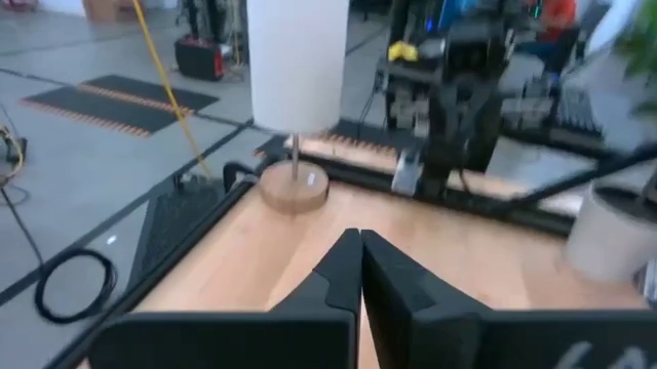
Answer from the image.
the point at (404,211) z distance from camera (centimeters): 67.8
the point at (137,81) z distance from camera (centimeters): 366.3
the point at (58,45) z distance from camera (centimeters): 446.1
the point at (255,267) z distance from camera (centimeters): 52.7
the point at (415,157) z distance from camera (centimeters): 80.6
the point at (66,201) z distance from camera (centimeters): 194.5
